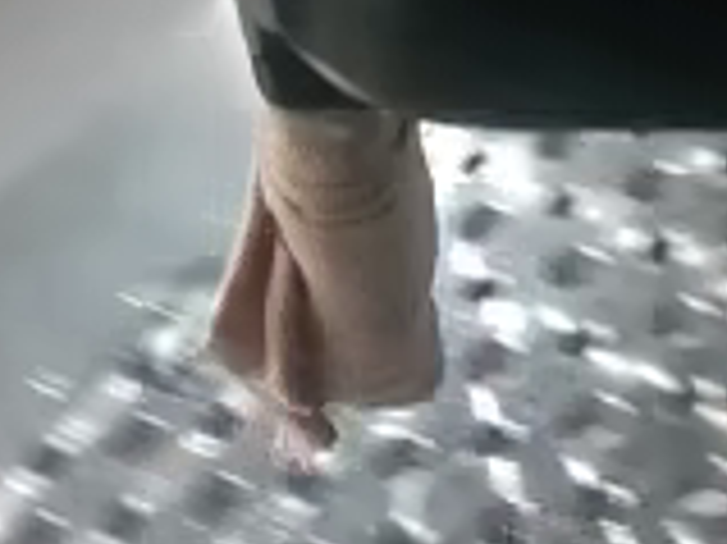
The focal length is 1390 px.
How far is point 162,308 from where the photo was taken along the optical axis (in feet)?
0.775

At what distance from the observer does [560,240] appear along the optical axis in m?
0.217

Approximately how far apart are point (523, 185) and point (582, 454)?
0.175ft

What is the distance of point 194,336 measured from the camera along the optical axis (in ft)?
0.756

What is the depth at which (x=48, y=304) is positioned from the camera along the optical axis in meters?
0.246

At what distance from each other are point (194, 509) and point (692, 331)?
78 millimetres

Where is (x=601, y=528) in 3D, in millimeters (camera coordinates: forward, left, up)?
(184, -32, -34)

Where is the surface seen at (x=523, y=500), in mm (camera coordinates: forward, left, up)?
(191, -22, -32)

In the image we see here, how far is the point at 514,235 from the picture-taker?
22.1 cm

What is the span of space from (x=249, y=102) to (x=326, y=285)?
0.443ft

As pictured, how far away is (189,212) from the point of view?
0.249 metres

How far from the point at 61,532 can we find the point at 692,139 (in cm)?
11.5

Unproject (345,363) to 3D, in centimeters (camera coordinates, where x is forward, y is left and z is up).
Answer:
(14.1, 0.2, -0.9)

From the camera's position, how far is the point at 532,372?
20.4cm

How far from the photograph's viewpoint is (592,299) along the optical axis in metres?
0.208

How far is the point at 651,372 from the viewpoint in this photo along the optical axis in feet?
0.645
